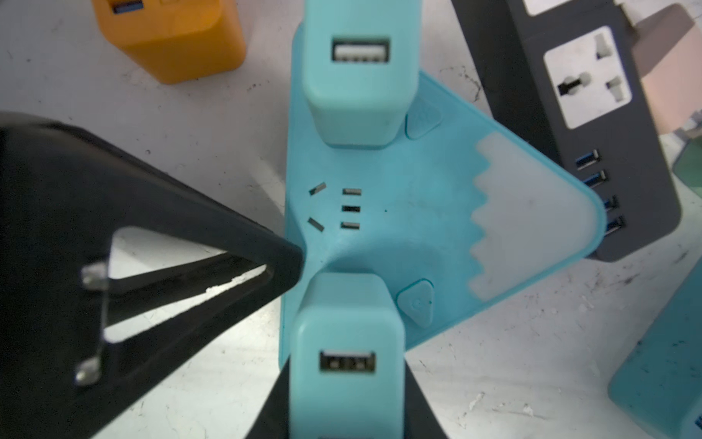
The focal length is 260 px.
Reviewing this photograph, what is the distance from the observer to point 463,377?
6.02 inches

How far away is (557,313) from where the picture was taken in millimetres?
157

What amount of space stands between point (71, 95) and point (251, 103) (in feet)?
0.288

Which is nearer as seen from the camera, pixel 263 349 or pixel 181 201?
pixel 181 201

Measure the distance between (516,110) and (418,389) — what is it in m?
0.129

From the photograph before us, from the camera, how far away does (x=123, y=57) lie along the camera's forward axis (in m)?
0.124

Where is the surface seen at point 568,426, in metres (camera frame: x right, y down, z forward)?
(0.129, 0.116, 0.162)

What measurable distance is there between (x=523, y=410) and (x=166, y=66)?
25.4 cm

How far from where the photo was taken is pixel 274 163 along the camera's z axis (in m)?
0.135

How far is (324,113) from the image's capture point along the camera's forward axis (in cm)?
6.5

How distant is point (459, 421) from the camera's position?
15.4 centimetres

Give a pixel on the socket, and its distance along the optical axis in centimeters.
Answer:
(409, 214), 10.0 centimeters

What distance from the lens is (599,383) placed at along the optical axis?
0.163 meters

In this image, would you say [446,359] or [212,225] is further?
[446,359]

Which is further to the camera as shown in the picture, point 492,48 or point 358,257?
point 492,48

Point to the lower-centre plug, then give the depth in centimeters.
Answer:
[347,330], 6.0 centimeters

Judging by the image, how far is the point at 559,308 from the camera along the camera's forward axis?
0.516ft

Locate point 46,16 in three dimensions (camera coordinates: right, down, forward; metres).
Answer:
(-0.150, -0.093, 0.119)

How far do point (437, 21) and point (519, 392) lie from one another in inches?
7.95
